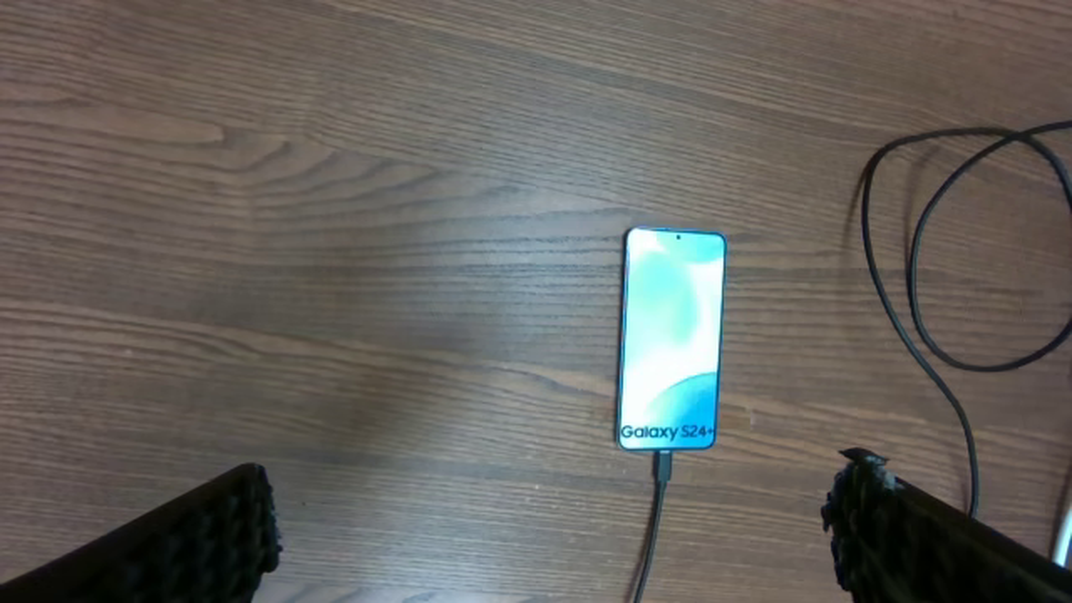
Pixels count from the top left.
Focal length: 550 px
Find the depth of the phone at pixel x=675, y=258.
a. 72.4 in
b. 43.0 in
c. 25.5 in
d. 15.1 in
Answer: d. 15.1 in
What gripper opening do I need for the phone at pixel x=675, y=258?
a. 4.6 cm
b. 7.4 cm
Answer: b. 7.4 cm
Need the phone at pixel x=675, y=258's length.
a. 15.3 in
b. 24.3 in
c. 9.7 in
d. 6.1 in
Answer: d. 6.1 in
